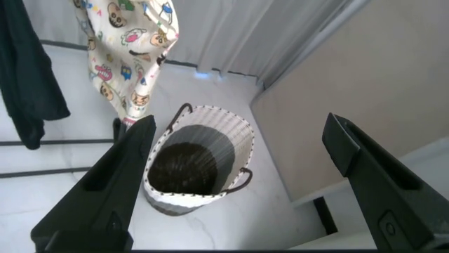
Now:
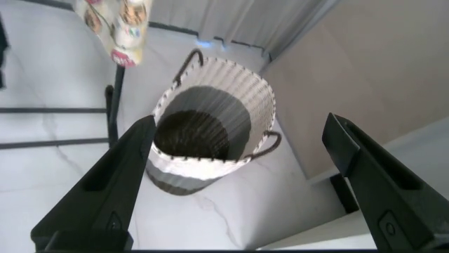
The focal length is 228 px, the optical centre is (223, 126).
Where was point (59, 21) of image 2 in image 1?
[77, 62]
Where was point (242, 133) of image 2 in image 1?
[227, 164]
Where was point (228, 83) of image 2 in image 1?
[215, 122]
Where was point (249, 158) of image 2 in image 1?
[224, 193]
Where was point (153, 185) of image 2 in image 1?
[150, 206]
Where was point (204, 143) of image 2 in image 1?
[197, 168]
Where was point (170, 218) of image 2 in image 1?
[163, 236]
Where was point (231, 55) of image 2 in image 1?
[227, 84]
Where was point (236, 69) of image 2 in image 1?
[221, 113]
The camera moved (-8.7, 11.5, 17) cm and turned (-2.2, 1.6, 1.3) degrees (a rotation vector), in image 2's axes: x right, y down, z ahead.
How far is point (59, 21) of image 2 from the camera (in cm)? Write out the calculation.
Same point in image 1: (77, 62)
Lens distortion: small
Corrected for the turn = (77, 62) rotated by (2.2, -1.6, -1.3) degrees = (65, 55)
Shift in y = 55 - 21 = 34 px
Pixels from centre = 55 - 126 = -71 px
Depth = (focal length * move down - pixels from centre * move ahead) / shift = (228 * 11.5 - (-71) * 17) / 34 = (2622 - (-1207)) / 34 = 3829 / 34 = 112.6 cm
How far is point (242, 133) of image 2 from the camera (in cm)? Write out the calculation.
Same point in image 1: (227, 164)
Lens distortion: small
Corrected for the turn = (227, 164) rotated by (2.2, -1.6, -1.3) degrees = (221, 155)
Shift in y = 155 - 133 = 22 px
Pixels from centre = 155 - 126 = 29 px
Depth = (focal length * move down - pixels from centre * move ahead) / shift = (228 * 11.5 - 29 * 17) / 22 = (2622 - 493) / 22 = 2129 / 22 = 96.8 cm
